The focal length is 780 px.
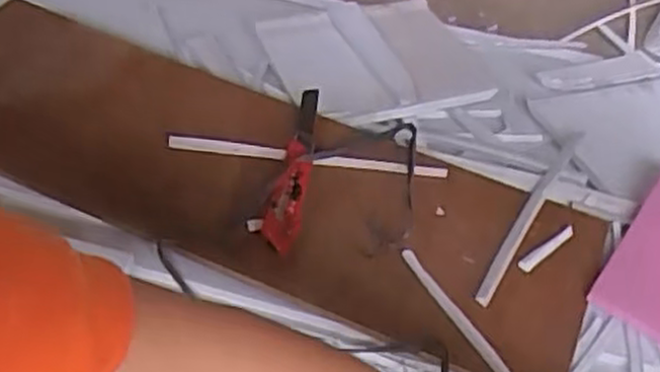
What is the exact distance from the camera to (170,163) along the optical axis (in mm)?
772

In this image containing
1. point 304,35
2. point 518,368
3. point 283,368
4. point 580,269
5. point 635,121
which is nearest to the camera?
point 283,368

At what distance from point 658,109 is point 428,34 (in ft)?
0.964

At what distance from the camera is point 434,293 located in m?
0.665

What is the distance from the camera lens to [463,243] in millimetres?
710

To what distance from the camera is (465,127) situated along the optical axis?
0.910m

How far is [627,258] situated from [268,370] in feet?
1.662

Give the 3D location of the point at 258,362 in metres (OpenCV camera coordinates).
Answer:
(-0.027, 0.067, 0.288)

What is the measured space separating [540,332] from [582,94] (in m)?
0.400

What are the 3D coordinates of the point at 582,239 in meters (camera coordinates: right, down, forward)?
(0.234, 0.050, 0.721)

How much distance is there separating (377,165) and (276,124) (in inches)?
4.63

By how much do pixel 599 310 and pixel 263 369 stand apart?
0.463 meters

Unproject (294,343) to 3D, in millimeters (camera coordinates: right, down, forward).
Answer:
(-14, 62, 301)

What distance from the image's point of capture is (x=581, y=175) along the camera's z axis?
0.799 meters

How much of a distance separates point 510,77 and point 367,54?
180 mm

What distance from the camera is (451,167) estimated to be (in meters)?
0.791

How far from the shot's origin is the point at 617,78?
0.979 m

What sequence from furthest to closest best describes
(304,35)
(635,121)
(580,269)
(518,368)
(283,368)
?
1. (304,35)
2. (635,121)
3. (580,269)
4. (518,368)
5. (283,368)

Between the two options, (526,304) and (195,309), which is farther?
(526,304)

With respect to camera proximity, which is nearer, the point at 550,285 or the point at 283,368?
the point at 283,368

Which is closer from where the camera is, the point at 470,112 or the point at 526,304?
the point at 526,304

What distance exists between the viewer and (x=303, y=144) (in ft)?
2.502

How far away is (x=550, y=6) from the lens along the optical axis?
1.284 meters
